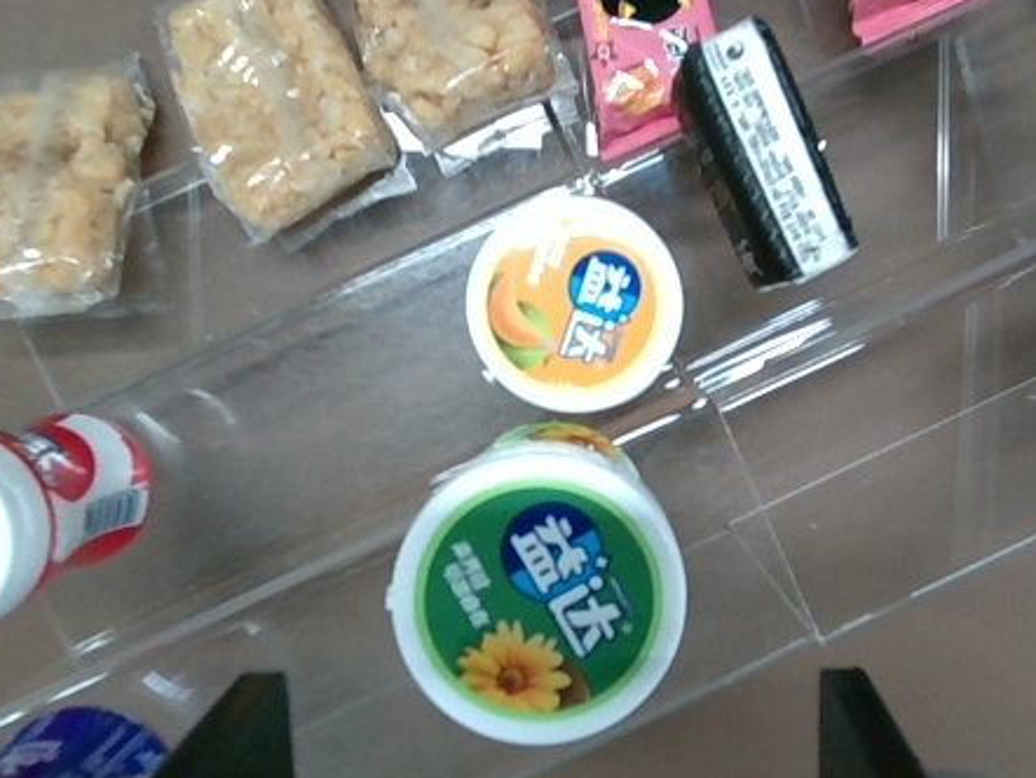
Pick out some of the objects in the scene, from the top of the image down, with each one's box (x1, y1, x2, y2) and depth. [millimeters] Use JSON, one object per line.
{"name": "black snack package", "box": [675, 16, 858, 288], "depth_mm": 255}
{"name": "orange-lidded gum container", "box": [466, 190, 684, 415], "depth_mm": 225}
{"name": "green-lidded gum container", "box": [387, 422, 687, 745], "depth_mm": 166}

